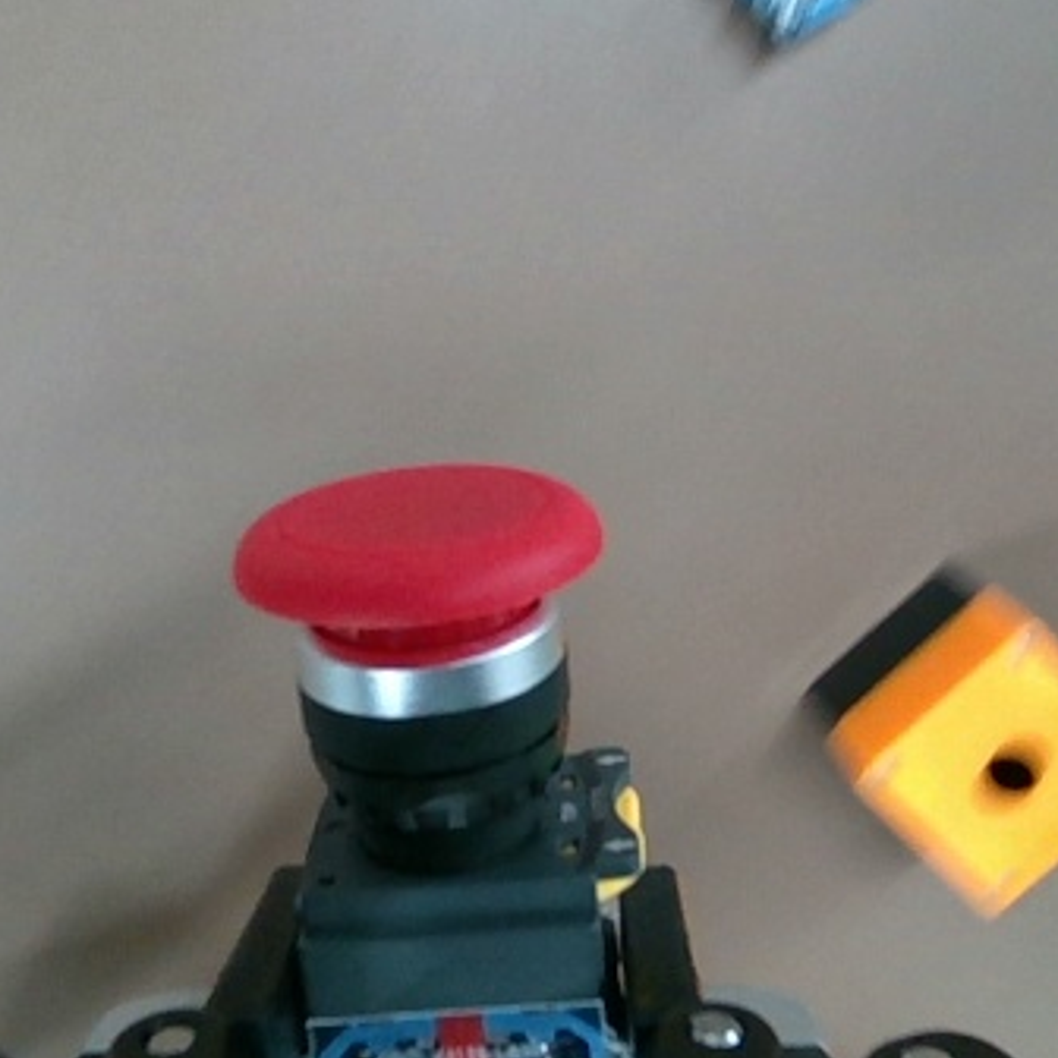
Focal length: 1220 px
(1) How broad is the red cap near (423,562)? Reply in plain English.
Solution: A grasp on the red cap near (423,562) requires a jaw opening of about 3.9 centimeters.
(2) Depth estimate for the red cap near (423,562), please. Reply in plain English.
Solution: In camera coordinates, the red cap near (423,562) has a depth of 12.6 centimeters.
